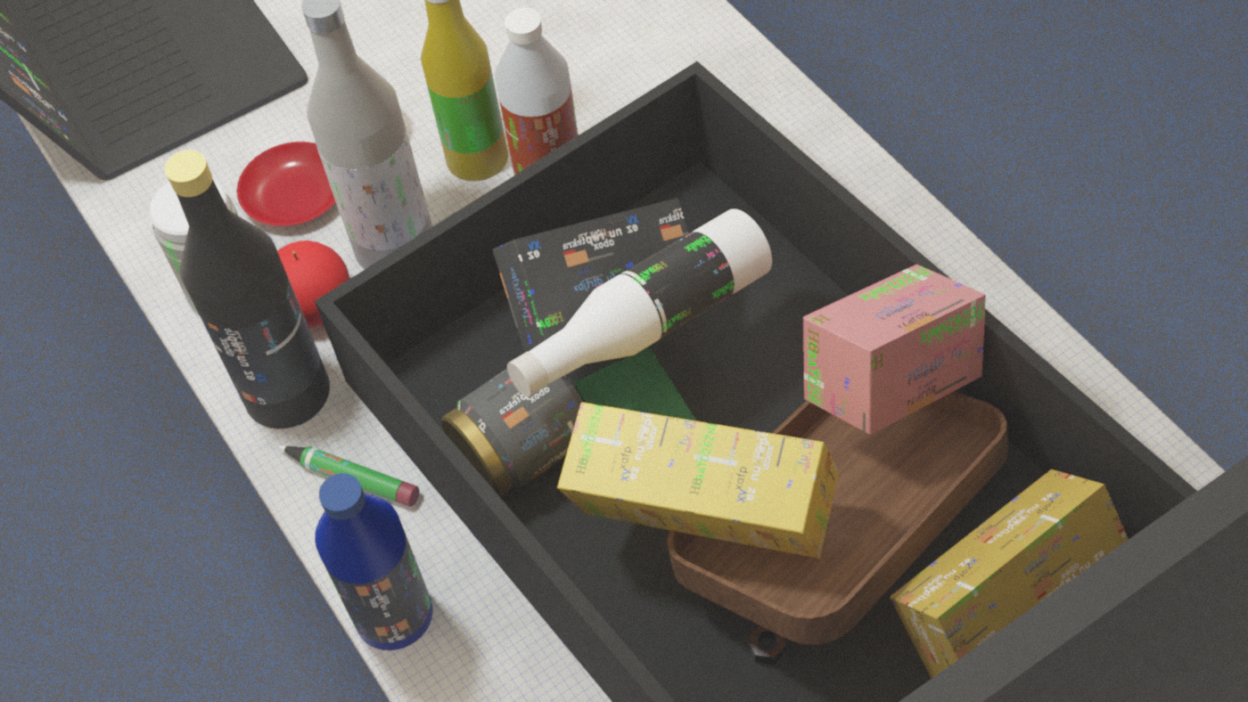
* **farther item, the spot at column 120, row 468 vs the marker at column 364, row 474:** The spot at column 120, row 468.
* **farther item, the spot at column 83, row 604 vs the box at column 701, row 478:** The spot at column 83, row 604.
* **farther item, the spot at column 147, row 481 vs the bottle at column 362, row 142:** The spot at column 147, row 481.
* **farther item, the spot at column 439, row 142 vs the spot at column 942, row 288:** The spot at column 439, row 142.
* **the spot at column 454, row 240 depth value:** 1.4m.
